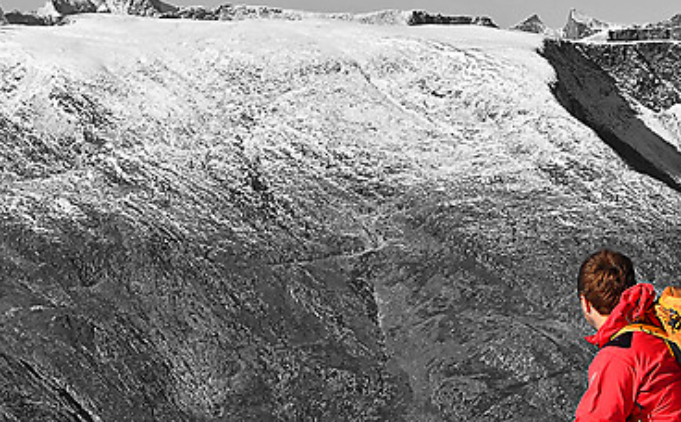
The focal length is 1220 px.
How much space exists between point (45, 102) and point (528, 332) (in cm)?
3451

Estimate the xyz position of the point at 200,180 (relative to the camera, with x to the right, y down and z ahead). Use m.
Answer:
(-8.27, -1.80, 72.36)

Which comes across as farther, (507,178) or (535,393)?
(507,178)

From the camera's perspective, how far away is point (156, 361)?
195 ft

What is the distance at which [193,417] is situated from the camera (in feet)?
187

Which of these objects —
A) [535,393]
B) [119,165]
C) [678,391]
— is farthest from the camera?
[119,165]

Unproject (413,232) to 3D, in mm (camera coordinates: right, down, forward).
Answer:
(4149, 1243, 70439)

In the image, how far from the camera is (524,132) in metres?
79.4

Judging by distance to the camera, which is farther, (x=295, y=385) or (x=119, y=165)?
(x=119, y=165)

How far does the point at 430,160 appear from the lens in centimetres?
7643

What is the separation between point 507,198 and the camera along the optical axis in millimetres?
72343

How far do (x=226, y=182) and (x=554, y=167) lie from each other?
781 inches

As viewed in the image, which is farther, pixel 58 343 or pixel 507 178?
pixel 507 178

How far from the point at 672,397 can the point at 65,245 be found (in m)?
56.2

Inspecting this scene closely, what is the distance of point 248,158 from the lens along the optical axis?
7517 centimetres

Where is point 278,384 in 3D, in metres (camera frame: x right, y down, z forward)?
(-3.02, 8.43, 59.20)

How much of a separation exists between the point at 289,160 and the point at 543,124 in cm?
1684

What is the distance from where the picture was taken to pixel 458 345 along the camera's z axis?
61.2 meters

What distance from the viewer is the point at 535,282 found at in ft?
215

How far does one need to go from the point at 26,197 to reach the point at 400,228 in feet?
69.6

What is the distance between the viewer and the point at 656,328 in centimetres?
1106

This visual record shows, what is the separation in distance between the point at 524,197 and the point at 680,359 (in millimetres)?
61862

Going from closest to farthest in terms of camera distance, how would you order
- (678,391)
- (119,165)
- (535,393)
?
(678,391), (535,393), (119,165)
